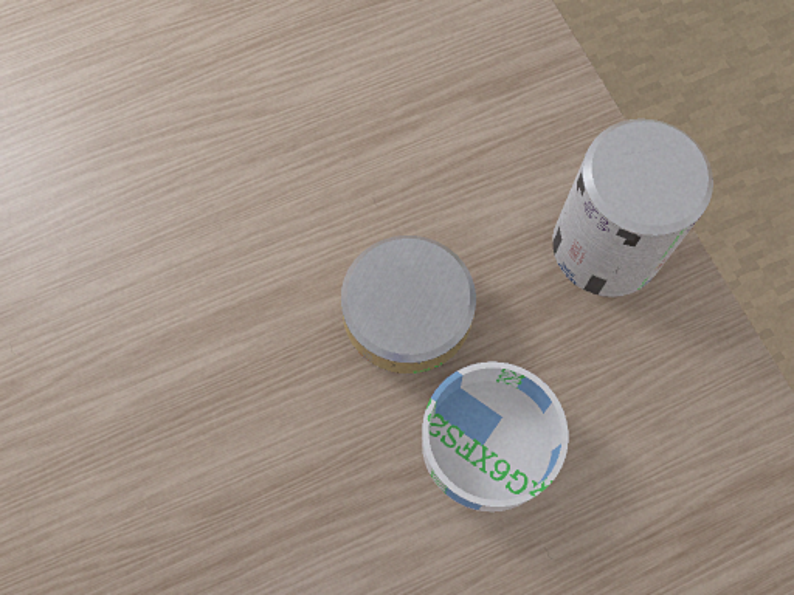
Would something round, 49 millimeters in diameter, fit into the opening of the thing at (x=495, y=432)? yes
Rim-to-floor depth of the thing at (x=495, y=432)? 29 millimeters
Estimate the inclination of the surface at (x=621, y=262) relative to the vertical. 0°
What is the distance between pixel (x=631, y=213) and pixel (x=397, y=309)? 153 millimeters
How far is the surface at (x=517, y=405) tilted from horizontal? 0°
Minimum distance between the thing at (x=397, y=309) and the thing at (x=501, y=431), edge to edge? 15 millimeters
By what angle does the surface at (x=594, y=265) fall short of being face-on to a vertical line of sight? 90°
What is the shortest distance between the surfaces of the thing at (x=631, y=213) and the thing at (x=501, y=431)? 78 millimeters
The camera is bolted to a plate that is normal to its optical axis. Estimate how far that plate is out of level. 20°
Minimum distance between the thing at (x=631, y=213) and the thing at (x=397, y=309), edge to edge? 63 millimeters
